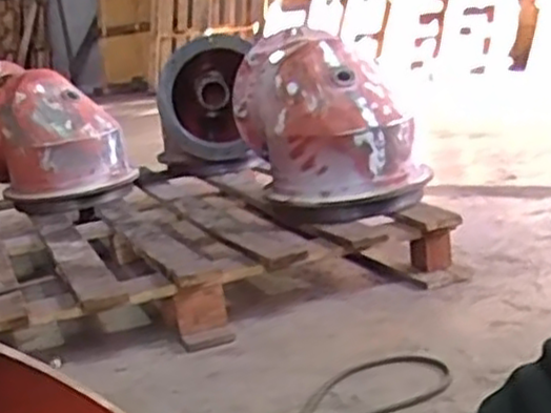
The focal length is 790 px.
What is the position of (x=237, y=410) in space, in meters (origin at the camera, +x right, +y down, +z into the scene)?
(-0.054, 0.285, 1.108)

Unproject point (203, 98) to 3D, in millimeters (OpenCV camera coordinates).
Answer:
(-188, -282, 2053)

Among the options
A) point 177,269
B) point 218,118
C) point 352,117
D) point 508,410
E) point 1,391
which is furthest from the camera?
point 218,118

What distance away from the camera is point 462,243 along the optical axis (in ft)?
5.480

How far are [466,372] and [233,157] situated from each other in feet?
3.536

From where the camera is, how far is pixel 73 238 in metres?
1.685

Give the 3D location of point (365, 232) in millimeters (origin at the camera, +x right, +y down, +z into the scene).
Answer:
(171, 50, 1519)

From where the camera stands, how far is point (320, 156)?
1485 millimetres

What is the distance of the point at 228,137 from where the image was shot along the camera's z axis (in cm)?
214.3

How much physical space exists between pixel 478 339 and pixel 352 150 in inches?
16.59

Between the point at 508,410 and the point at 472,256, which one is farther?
the point at 472,256

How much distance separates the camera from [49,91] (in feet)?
6.201

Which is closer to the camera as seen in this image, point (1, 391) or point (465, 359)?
point (1, 391)

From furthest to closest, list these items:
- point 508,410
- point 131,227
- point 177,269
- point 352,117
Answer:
point 131,227 > point 352,117 > point 177,269 > point 508,410

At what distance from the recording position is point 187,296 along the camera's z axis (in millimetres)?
1337

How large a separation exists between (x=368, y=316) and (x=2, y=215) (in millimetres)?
1375

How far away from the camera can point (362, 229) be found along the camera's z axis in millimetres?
1515

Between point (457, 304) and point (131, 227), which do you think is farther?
point (131, 227)

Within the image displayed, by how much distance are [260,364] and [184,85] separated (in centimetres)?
92.1

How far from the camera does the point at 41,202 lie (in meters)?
1.915

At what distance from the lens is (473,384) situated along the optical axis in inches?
44.75

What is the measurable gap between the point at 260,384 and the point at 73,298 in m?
0.372

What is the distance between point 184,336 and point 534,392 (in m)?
1.065
